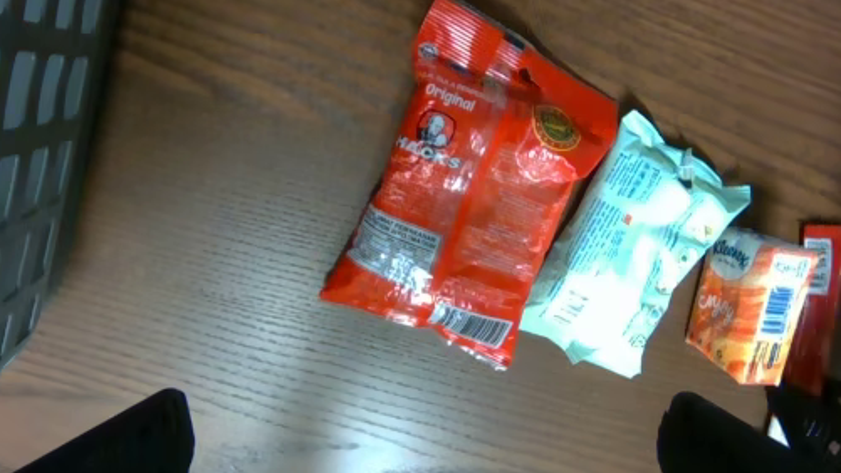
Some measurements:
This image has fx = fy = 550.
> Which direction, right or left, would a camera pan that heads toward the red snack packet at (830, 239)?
Right
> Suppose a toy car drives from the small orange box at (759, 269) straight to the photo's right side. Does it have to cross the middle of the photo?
No
